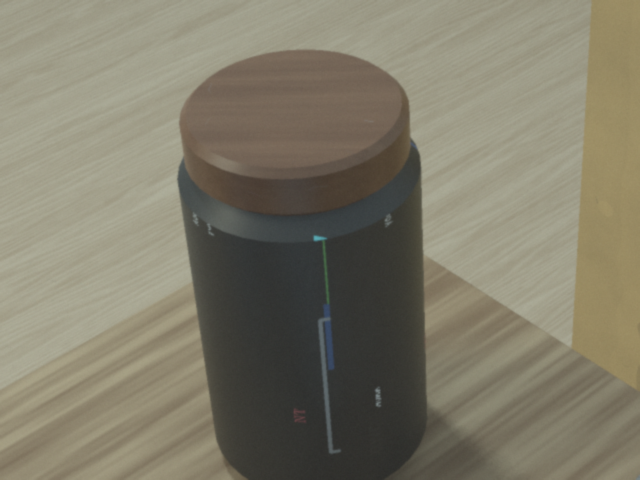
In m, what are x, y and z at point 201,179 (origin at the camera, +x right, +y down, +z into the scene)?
(-0.031, -0.016, 0.383)

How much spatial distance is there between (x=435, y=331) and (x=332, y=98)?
132mm

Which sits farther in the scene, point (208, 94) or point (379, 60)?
point (379, 60)

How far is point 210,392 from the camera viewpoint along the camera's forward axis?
441 mm

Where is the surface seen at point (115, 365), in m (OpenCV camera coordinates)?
(-0.069, 0.042, 0.496)

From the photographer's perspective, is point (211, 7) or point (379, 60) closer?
point (379, 60)

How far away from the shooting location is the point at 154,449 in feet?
1.522

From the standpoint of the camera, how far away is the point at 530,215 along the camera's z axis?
2.047 meters

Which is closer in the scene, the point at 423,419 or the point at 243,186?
the point at 243,186

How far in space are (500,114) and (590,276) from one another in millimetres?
1550

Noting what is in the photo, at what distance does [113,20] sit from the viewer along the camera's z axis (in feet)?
8.376

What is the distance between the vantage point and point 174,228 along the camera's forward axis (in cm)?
207.4

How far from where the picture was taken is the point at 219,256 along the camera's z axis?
1.280 feet

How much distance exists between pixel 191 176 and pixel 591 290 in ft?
1.236

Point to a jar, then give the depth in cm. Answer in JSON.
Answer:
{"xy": [307, 264], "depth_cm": 38.2}

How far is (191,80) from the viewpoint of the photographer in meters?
2.382

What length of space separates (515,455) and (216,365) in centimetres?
9.9

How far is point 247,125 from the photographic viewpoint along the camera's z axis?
385 mm
